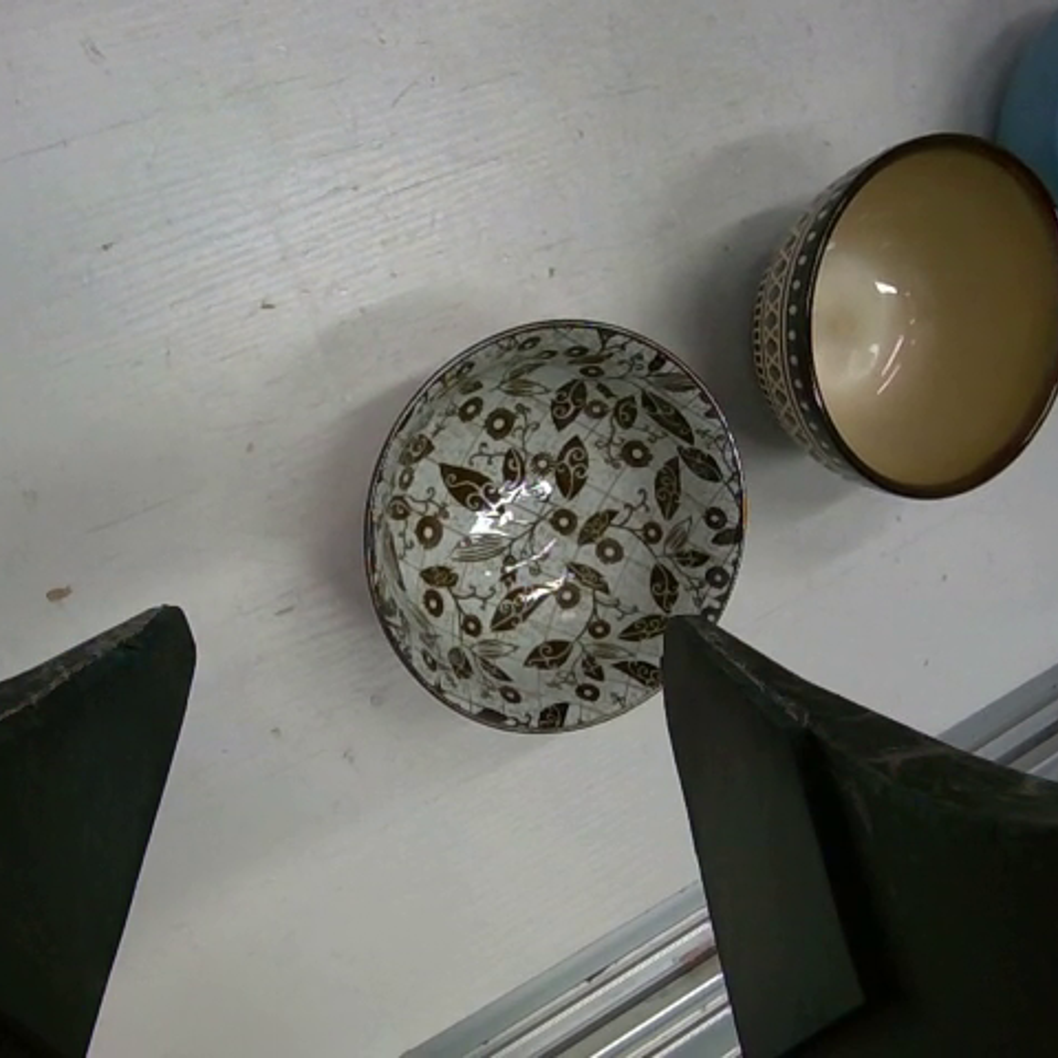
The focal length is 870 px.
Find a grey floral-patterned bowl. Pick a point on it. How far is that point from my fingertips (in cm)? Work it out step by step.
Where the fingertips would meet: at (421, 635), depth ~ 14.9 cm
Grey floral-patterned bowl: at (554, 505), depth ~ 29.0 cm
Forward = object depth - fingertip depth = 29.0 - 14.9 = 14.1 cm
Right of the fingertips ~ 3.9 cm
Down from the fingertips ~ -2.7 cm
Total distance = sqrt(forward**2 + right**2 + down**2) = sqrt(14.1**2 + 3.9**2 + (-2.7)**2) = 14.9 cm
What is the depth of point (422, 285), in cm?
27.6
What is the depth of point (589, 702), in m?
0.258
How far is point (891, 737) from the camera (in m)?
0.090
